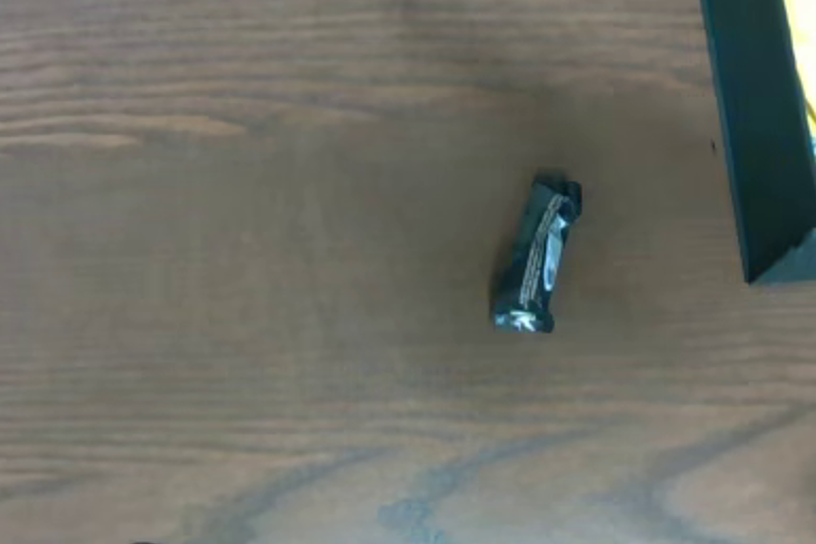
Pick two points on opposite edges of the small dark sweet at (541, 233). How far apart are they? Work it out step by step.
Actual size ≈ 8.4 cm
Opposite edges: (519, 329), (556, 172)
Size in the image = √((556 − 519)² + (329 − 172)²) = 161 px
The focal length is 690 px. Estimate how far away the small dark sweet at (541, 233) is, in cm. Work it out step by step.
Depth = focal length × actual size ÷ size in the image = 690 × 8.4 ÷ 161 = 36.0 cm
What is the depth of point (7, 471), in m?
0.34
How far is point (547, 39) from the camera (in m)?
0.39
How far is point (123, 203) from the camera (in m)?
0.37
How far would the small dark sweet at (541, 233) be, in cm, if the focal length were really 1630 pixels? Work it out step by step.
Depth = focal length × actual size ÷ size in the image = 1630 × 8.4 ÷ 161 = 85.0 cm
